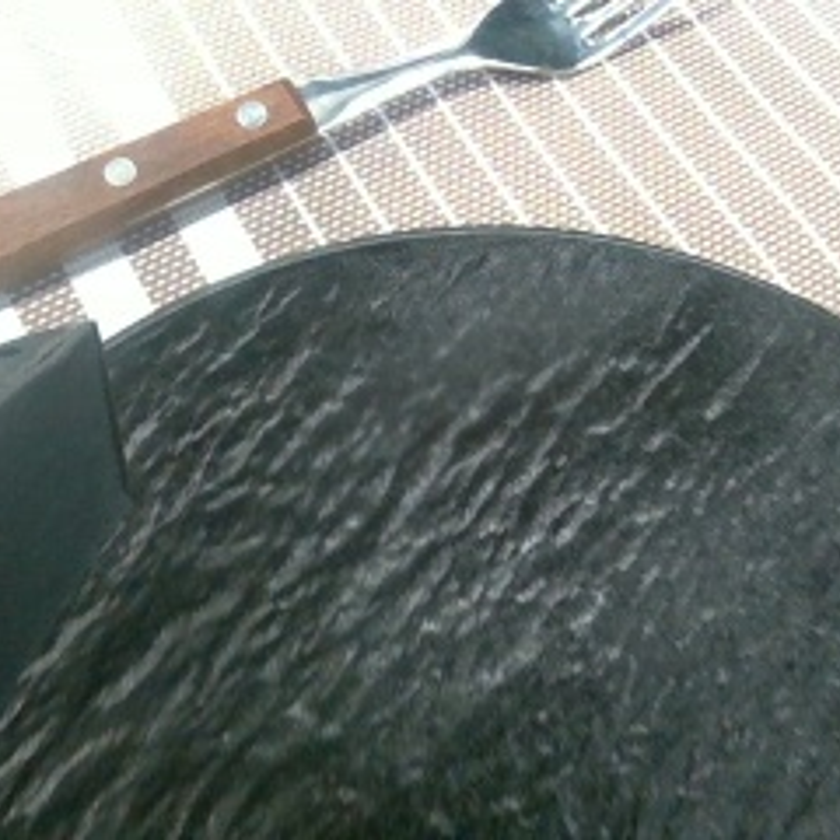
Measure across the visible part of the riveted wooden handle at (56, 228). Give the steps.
True size ≈ 1.4 cm
Endpoints: (38, 183), (68, 257)
Apparent size = √((68 − 38)² + (257 − 183)²) = 80 px
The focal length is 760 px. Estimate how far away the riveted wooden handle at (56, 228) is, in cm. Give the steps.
Depth = focal length × true size ÷ apparent size = 760 × 1.4 ÷ 80 = 13.3 cm
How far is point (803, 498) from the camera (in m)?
0.124
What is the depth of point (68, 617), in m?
0.111
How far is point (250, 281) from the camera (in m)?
0.121
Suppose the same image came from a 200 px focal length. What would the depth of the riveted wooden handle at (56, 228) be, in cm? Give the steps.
Depth = focal length × true size ÷ apparent size = 200 × 1.4 ÷ 80 = 3.5 cm
